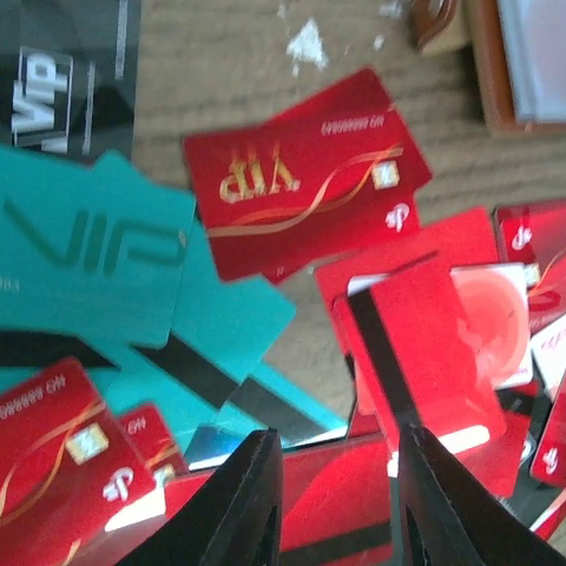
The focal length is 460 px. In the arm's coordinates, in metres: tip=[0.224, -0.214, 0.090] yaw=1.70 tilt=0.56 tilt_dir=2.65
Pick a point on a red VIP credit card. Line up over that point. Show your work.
Red VIP credit card: at (48, 466)
Where the gripper would land: (265, 383)
Offset right in the picture ≈ -0.070 m
Offset up in the picture ≈ -0.022 m
Picture right, in the arm's axes = (cos(yaw), sin(yaw)) = (cos(1.70), sin(1.70)) = (-0.129, 0.992)
Picture up, in the arm's axes = (-sin(yaw), cos(yaw)) = (-0.992, -0.129)
Move = offset right × picture right + offset up × picture up = -0.070 × (-0.129, 0.992) + (-0.022) × (-0.992, -0.129) = (0.031, -0.067) m
Target = tip + move = (0.224, -0.214) + (0.031, -0.067) = (0.255, -0.281) m
Distance to move = √(0.031² + (-0.067)²) = 0.074 m
Lined up before the move (within 0.02 m)? 0.074 ≥ 0.02, so no
